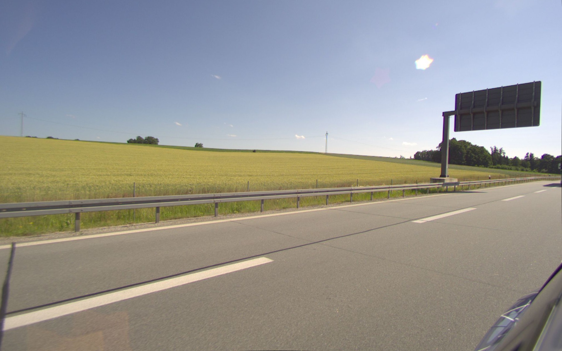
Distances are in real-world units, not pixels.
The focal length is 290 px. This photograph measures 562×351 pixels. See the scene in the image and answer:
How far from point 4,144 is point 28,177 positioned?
7842 centimetres

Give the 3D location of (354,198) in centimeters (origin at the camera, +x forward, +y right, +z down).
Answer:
(1708, 456, 147)

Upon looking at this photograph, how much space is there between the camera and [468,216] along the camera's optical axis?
1012cm

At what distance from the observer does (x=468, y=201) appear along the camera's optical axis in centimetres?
1545

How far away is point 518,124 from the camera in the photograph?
90.1ft

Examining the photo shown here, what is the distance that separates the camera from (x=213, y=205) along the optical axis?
11.7 meters

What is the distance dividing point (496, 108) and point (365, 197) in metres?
19.6

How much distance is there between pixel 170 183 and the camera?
84.7ft

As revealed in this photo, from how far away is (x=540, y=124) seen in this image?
26.4 metres

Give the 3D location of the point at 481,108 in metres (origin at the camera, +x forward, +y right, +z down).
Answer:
(29.21, 20.57, -6.19)

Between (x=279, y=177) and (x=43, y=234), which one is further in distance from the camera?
(x=279, y=177)

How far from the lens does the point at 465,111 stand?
30292 mm

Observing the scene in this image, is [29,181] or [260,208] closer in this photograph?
[260,208]

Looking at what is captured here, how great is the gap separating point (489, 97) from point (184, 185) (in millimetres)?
31100

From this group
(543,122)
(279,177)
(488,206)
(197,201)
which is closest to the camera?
(197,201)

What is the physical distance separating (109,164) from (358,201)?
4224 centimetres

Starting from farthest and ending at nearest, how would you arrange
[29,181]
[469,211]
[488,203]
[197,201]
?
1. [29,181]
2. [488,203]
3. [469,211]
4. [197,201]

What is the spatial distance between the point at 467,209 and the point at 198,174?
30.4m

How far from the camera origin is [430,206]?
43.5 ft

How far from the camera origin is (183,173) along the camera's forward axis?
3621cm

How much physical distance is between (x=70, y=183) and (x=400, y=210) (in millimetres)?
22881

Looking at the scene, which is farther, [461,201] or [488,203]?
[461,201]

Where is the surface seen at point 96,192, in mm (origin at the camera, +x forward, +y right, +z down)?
(21841, -13572, 1504)
